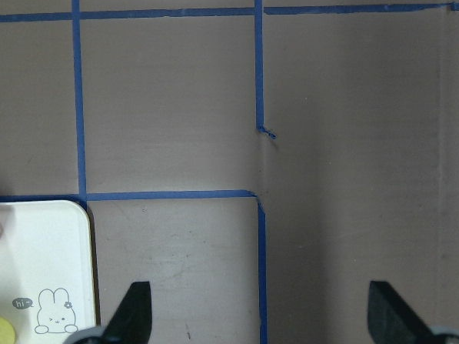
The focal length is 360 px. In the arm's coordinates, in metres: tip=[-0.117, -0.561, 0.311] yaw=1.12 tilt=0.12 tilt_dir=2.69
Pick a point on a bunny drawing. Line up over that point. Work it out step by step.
Bunny drawing: pixel (57, 313)
Where the gripper would land: (247, 204)
Error right in the picture ≈ -0.263 m
Error up in the picture ≈ -0.147 m
Picture right, in the arm's axes = (cos(yaw), sin(yaw)) = (cos(1.12), sin(1.12)) = (0.436, 0.900)
Picture up, in the arm's axes = (-sin(yaw), cos(yaw)) = (-0.900, 0.436)
Move = error right × picture right + error up × picture up = -0.263 × (0.436, 0.900) + (-0.147) × (-0.900, 0.436) = (0.018, -0.301) m
Target = tip + move = (-0.117, -0.561) + (0.018, -0.301) = (-0.099, -0.862) m
Length of the move = √(0.018² + (-0.301)²) = 0.302 m
Lined up already (within 0.02 m)? 0.302 ≥ 0.02, so no
